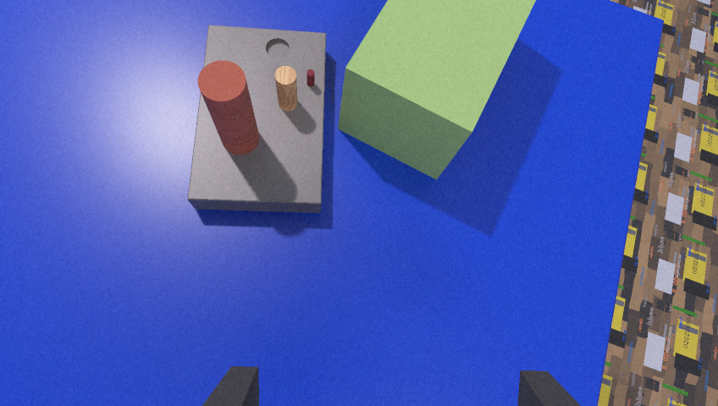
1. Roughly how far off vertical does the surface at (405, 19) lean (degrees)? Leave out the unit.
90
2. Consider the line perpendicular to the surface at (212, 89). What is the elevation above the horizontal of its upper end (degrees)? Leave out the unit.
90
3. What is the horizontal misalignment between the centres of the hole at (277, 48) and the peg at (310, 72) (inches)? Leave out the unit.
1
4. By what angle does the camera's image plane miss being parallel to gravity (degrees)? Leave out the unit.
72
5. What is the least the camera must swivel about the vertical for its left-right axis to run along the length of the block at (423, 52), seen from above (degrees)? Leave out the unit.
63
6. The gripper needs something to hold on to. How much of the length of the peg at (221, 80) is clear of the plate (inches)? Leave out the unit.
2
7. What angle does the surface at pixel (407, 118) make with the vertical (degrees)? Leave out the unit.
0
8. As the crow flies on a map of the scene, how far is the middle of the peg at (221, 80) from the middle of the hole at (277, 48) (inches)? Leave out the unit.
2
